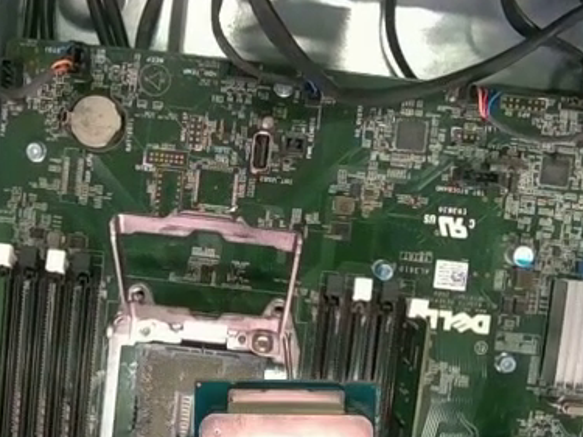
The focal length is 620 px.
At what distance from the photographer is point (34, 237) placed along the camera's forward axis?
0.787ft

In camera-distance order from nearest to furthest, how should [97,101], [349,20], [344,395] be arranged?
[344,395], [97,101], [349,20]

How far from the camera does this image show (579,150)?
0.823 ft

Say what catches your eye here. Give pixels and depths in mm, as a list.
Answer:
- green motherboard [219, 167]: 244 mm
- open socket [162, 395]: 243 mm

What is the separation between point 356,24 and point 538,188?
0.326 feet

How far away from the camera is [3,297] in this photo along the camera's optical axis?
9.36 inches

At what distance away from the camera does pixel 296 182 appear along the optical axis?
246 mm

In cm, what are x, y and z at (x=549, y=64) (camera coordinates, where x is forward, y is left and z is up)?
(26.0, -10.6, 6.3)

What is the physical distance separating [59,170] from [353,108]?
11.9 centimetres

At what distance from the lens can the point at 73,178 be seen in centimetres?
24.1

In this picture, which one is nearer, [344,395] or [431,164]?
[344,395]

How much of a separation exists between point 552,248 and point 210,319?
5.48 inches

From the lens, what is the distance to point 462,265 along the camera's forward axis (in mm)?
250

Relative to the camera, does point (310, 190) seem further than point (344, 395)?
Yes

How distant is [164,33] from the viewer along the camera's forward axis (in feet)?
0.836

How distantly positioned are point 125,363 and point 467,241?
145 mm

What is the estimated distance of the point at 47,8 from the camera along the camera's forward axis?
0.251m

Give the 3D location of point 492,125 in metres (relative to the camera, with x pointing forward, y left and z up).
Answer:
(0.249, -0.079, 0.037)
